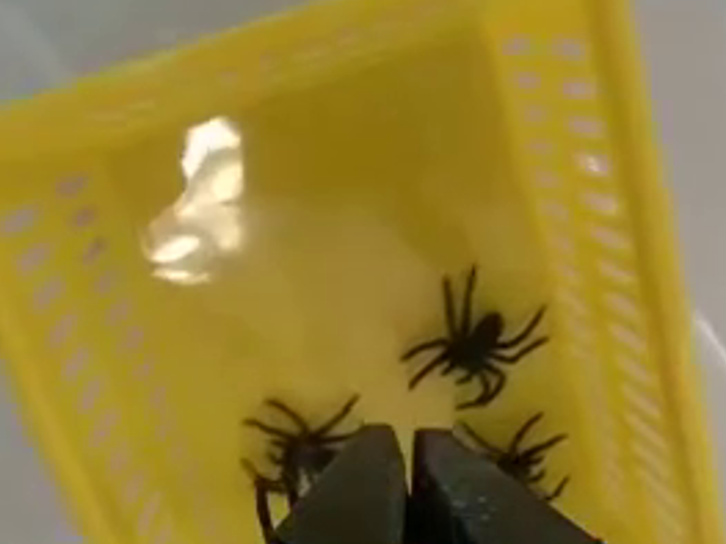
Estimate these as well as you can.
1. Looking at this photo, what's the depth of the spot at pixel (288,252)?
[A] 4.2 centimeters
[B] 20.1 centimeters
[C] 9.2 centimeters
B
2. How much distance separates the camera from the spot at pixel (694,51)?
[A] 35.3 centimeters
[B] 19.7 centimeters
B
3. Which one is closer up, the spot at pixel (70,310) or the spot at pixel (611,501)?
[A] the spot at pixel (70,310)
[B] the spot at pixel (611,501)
A
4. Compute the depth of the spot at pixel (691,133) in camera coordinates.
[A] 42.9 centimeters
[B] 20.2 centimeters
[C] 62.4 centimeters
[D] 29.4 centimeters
B
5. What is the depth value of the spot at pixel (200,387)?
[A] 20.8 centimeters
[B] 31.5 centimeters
A
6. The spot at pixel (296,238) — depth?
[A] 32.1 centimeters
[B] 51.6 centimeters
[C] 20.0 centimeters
C
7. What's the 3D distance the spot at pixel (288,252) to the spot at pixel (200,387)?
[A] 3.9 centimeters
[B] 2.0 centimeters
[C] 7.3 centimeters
A
